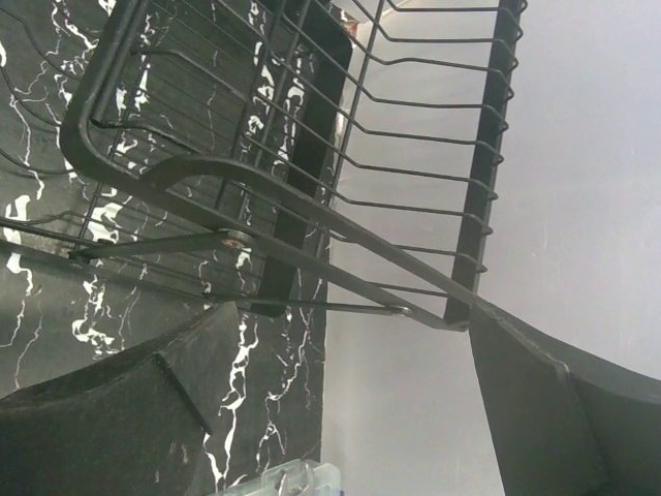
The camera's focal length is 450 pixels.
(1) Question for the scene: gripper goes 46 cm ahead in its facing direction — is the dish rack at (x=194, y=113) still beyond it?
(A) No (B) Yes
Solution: A
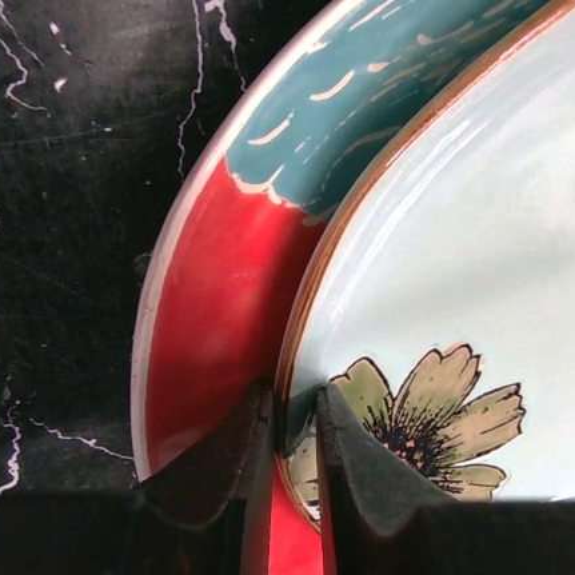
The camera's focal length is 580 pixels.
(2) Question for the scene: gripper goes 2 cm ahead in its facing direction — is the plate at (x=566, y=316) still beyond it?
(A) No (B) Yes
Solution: B
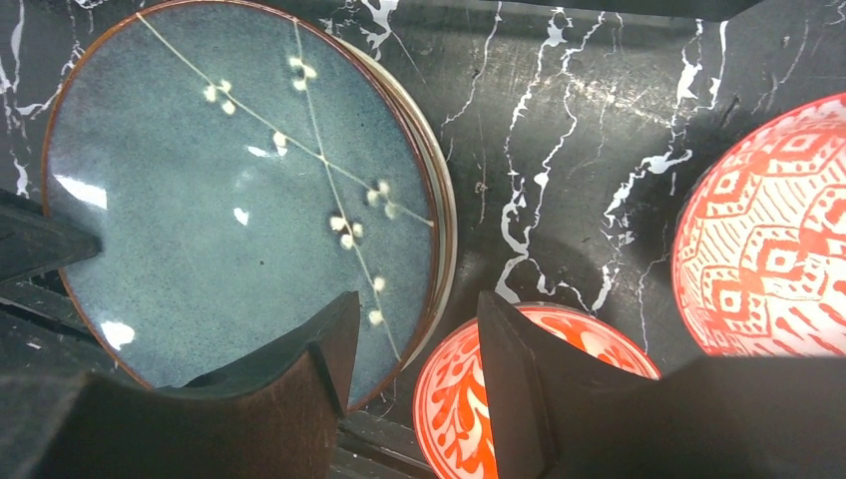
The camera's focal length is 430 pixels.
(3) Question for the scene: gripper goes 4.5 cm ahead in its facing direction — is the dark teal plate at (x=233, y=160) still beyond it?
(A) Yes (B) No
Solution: A
